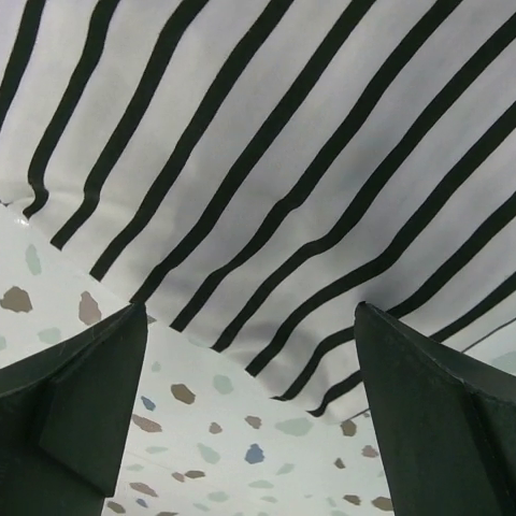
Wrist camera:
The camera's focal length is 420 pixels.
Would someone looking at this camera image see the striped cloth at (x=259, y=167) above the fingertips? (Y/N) Y
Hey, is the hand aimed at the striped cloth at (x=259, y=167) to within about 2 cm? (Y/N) N
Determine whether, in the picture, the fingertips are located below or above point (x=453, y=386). above
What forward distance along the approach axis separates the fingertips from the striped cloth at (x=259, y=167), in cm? 3
